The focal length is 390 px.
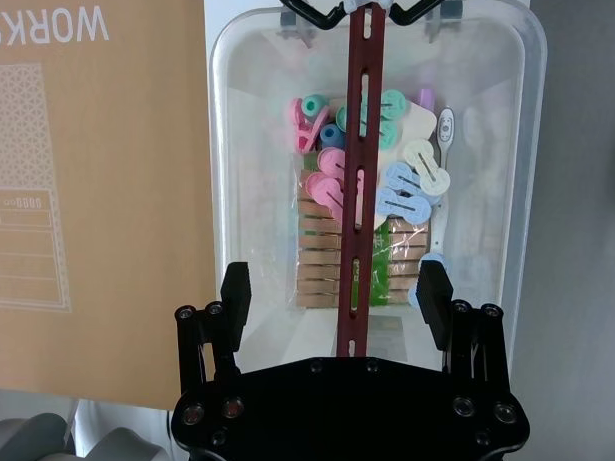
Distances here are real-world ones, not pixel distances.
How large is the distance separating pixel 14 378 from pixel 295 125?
22.24 inches

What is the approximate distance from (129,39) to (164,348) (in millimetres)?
379

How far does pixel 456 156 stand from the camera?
353mm

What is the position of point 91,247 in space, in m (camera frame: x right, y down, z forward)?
(-0.281, 0.022, 0.507)

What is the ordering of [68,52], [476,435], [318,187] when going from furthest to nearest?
[68,52], [318,187], [476,435]

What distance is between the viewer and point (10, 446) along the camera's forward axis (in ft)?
1.817

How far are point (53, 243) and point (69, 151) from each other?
12.8 centimetres

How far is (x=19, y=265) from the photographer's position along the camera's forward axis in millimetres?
534

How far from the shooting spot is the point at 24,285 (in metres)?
0.539

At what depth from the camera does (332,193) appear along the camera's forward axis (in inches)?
13.09

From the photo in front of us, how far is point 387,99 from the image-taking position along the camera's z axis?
1.053 feet

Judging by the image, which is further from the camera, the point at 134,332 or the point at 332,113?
the point at 134,332

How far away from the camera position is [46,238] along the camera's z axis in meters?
0.517

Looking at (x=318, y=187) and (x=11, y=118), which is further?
(x=11, y=118)

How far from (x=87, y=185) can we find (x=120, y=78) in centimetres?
13.9

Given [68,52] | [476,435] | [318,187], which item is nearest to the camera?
[476,435]

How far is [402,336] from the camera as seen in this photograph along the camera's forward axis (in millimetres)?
350

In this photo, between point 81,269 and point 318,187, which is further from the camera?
point 81,269

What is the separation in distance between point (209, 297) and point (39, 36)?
367 millimetres

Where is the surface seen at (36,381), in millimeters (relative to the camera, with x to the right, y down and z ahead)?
(-395, 220, 563)

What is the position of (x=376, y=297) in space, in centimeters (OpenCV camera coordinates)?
(6.6, 6.4, 37.6)

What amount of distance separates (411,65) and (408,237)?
14.7 centimetres

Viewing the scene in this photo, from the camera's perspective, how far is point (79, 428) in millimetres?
679
